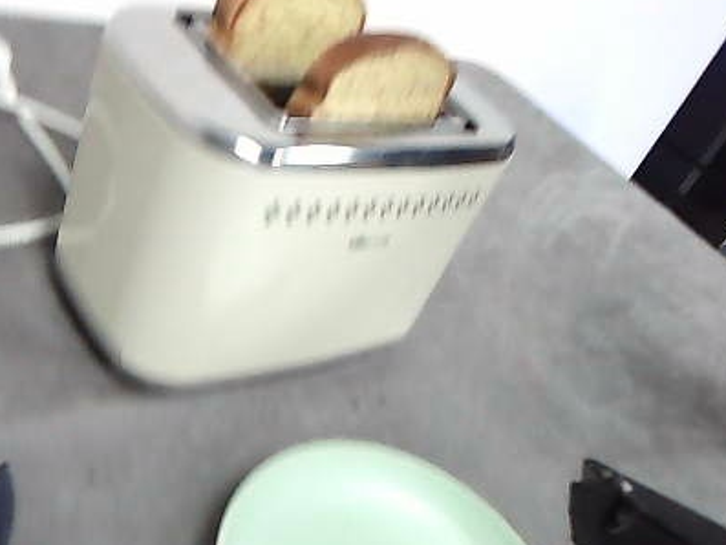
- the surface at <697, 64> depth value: 1694 mm
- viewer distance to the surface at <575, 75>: 1470 mm
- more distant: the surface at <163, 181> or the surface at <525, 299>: The surface at <525, 299>
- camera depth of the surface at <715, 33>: 1638 mm
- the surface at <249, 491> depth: 442 mm
